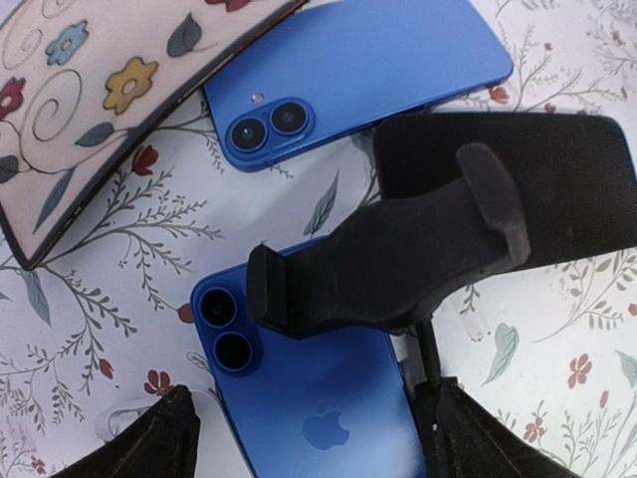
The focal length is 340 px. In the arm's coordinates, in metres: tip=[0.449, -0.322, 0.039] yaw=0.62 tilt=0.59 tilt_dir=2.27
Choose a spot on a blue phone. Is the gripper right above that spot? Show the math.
Blue phone: at (317, 405)
Spot straight below the gripper: (320, 381)
Offset right in the picture ~ -0.001 m
Offset up in the picture ~ -0.010 m
Picture right, in the arm's axes = (cos(yaw), sin(yaw)) = (cos(0.62), sin(0.62)) = (0.814, 0.581)
Picture up, in the arm's axes = (-sin(yaw), cos(yaw)) = (-0.581, 0.814)
Move = offset right * picture right + offset up * picture up = -0.001 * (0.814, 0.581) + (-0.010) * (-0.581, 0.814) = (0.005, -0.009) m
Goal = tip + move = (0.449, -0.322) + (0.005, -0.009) = (0.454, -0.331) m
Distance to move = sqrt(0.005**2 + (-0.009)**2) = 0.010 m
Lined up (within 0.02 m)? 0.010 < 0.02, so yes
